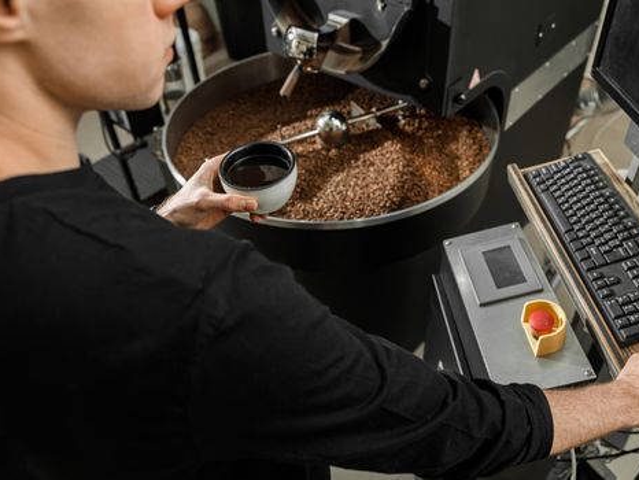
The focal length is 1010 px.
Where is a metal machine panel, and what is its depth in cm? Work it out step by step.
Position in the image: (508, 310)
Edges: (466, 235), (550, 387)
Size in pixels = sqrt((550 - 466)**2 + (387 - 235)**2) = 174 px
Physical size ~ 32.5 cm
Depth = focal length * physical size / size in pixels = 1010 * 32.5 / 174 = 188.6 cm
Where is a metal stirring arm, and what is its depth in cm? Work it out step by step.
Position in the image: (340, 125)
Edges: (283, 143), (407, 104)
Size in pixels = sqrt((407 - 283)**2 + (143 - 104)**2) = 130 px
Physical size ~ 30.6 cm
Depth = focal length * physical size / size in pixels = 1010 * 30.6 / 130 = 237.7 cm
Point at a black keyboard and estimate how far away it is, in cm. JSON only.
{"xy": [615, 253], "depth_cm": 180.2}
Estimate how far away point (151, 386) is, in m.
1.309
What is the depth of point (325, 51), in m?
2.150
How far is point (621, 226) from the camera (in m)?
1.838
